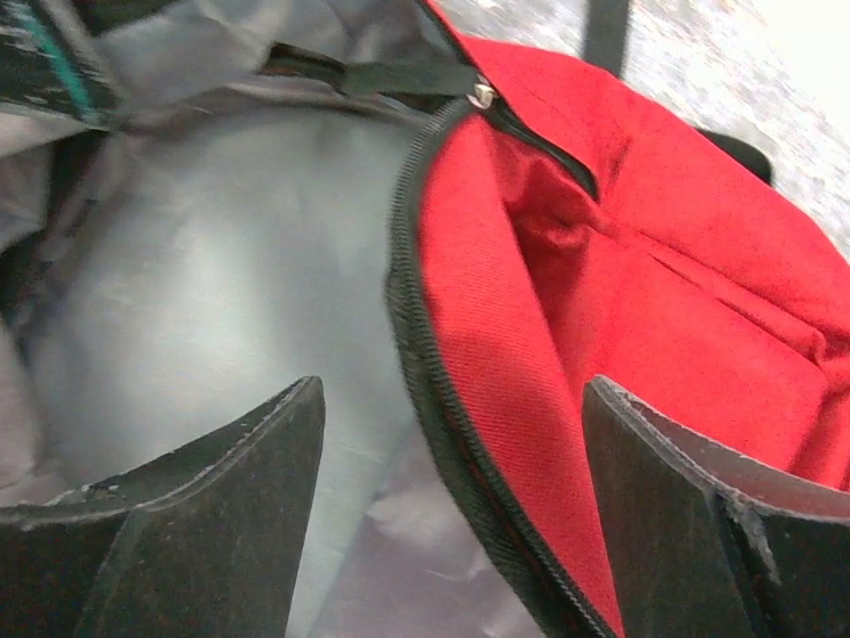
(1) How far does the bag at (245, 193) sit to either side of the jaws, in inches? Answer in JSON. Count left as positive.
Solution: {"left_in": 3.8}
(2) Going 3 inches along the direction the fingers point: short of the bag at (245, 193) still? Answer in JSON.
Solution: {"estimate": true}
